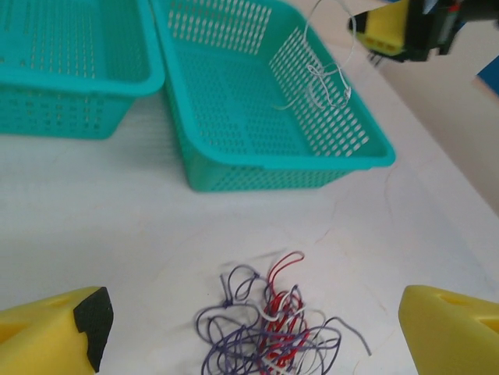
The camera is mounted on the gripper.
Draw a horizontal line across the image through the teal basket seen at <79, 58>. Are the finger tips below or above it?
Below.
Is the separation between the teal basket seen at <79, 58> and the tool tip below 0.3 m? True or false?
False.
